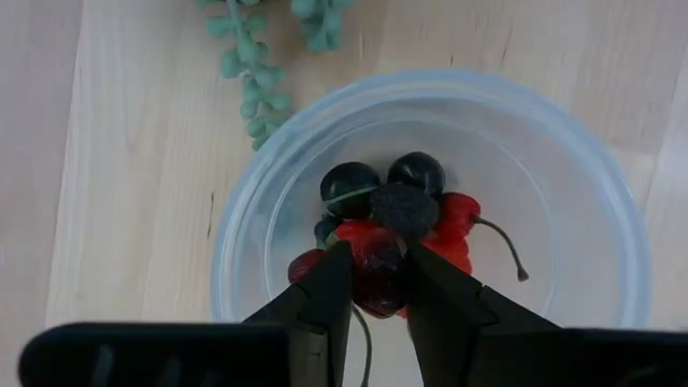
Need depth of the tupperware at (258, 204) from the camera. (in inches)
4.2 inches
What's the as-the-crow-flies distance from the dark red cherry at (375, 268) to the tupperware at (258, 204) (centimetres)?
4.0 centimetres
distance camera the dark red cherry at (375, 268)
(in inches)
3.8 inches
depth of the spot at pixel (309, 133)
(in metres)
0.101 metres
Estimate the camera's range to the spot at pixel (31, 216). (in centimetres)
17.2 centimetres
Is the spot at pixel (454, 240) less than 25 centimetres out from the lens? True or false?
true
